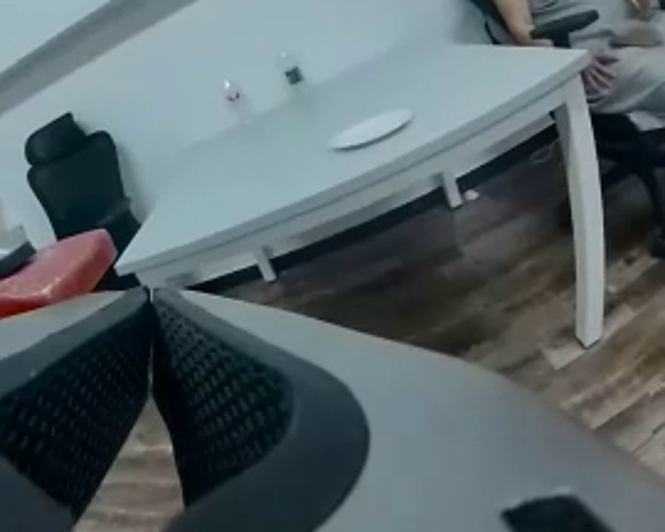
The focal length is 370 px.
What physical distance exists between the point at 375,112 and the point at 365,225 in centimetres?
108.1

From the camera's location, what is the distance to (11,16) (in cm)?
89.9

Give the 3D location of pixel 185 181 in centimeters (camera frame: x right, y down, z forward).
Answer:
(-42.9, -24.1, 106.4)

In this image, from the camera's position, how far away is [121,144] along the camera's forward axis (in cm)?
144.5

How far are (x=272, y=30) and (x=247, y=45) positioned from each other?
0.122m

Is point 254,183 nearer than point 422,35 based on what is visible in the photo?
Yes

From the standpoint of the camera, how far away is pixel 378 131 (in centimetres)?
77.3

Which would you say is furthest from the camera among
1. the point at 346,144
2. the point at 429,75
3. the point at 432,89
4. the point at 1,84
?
the point at 1,84

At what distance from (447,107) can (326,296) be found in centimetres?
107.4

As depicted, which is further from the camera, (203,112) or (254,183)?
(203,112)

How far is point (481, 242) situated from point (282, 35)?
1.141 metres

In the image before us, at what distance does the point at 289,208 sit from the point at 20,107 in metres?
1.581

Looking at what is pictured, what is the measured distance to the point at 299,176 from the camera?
0.759 m

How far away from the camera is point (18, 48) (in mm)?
983

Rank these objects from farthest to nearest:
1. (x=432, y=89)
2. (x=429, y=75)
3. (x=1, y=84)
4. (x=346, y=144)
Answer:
(x=1, y=84) → (x=429, y=75) → (x=432, y=89) → (x=346, y=144)

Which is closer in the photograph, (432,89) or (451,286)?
(432,89)

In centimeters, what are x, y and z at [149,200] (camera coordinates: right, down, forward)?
(-84.0, -27.1, 162.0)

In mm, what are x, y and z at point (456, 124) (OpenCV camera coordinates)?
(227, -225, 661)

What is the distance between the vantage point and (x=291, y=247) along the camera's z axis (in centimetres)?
193.8

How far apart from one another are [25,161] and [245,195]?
1466 millimetres

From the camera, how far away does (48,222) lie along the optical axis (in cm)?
158.5

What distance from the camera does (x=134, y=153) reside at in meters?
1.482

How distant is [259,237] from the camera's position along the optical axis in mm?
700
